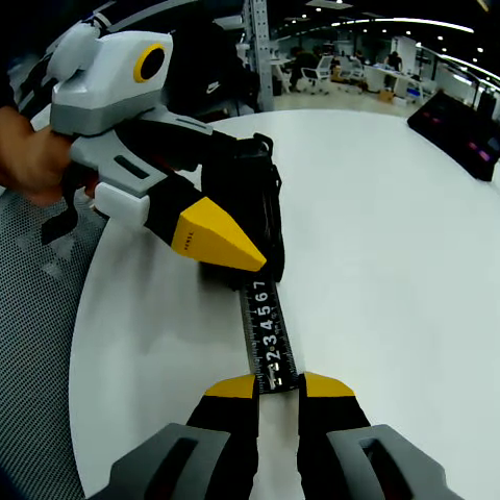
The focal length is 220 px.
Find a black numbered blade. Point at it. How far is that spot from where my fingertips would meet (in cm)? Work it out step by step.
Where the fingertips would meet: pixel (285, 365), depth ≈ 12.5 cm
Black numbered blade: pixel (271, 356), depth ≈ 11.2 cm
Forward = object depth - fingertip depth = 11.2 - 12.5 = -1.3 cm
Right of the fingertips ≈ -0.8 cm
Down from the fingertips ≈ -1.2 cm
Total distance = √(forward² + right² + down²) = √((-1.3)² + (-0.8)² + (-1.2)²) = 1.9 cm
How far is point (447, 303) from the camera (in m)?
0.14
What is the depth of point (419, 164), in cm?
26.4
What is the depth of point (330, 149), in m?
0.28
